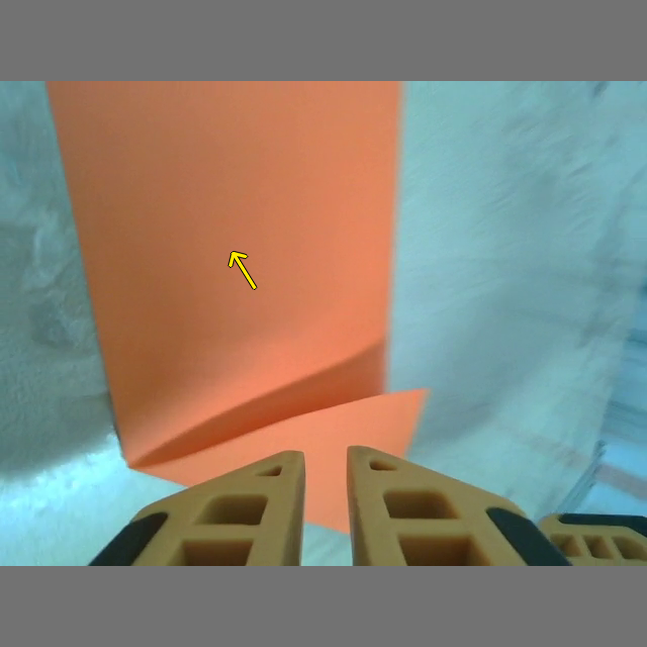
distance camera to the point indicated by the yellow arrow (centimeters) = 10.5
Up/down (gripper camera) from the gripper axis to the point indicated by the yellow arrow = up
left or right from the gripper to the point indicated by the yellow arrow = left
